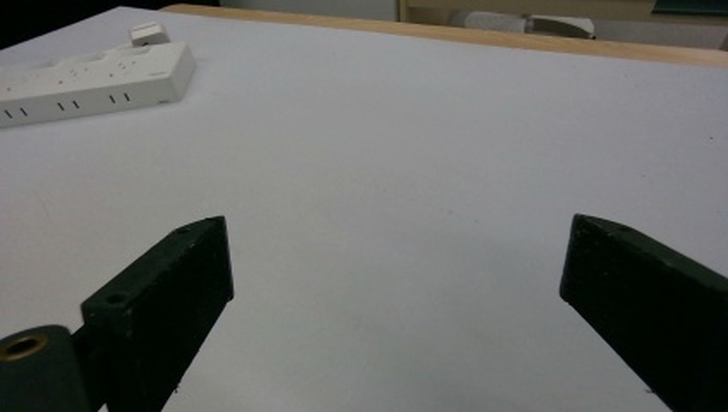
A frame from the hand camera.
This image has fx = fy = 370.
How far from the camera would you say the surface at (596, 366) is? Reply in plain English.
About 14.2 cm from the camera.
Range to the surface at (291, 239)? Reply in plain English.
Around 20.3 cm.
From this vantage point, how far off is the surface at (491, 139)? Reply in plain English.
Close to 25.2 cm.
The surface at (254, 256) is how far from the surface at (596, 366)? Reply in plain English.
Around 16.0 cm.
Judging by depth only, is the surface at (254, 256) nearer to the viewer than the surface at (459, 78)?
yes
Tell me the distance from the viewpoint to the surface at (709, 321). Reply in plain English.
It's 6.1 cm away.
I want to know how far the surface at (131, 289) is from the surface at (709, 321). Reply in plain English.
Around 9.6 cm, point to point.
